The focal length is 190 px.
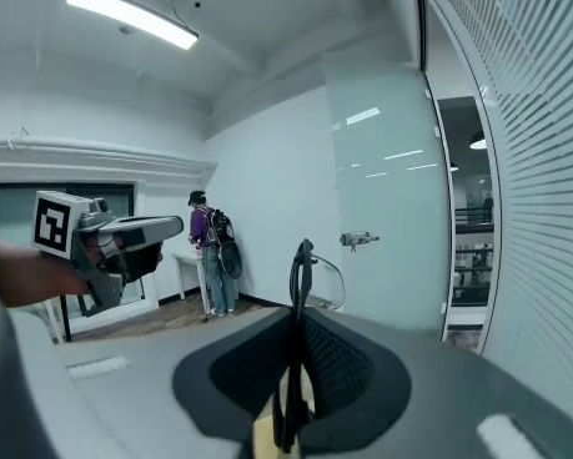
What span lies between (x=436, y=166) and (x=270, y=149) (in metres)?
1.696

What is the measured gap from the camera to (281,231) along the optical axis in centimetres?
210.5

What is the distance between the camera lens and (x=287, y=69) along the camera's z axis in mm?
1851

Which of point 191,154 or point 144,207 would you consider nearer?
point 144,207

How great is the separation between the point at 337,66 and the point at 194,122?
2551 mm

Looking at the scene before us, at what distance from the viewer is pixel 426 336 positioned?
4.002ft

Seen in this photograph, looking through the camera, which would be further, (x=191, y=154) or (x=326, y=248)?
(x=191, y=154)

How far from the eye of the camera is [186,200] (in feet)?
9.112

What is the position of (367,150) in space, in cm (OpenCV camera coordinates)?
(51.6, -50.4, 107.7)

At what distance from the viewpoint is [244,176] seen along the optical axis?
2.358m

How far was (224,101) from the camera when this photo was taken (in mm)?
2561

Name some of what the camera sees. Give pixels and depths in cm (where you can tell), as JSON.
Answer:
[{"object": "backpack", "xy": [220, 227], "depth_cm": 227.7}, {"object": "glasses", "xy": [301, 276]}]

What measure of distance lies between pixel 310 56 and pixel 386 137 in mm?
1604

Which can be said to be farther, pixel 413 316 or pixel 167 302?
pixel 167 302

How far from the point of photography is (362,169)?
1.085 m

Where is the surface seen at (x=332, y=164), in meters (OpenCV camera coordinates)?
(0.436, -0.622, 1.688)

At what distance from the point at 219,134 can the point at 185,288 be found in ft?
8.056

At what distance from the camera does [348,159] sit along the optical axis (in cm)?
108.0
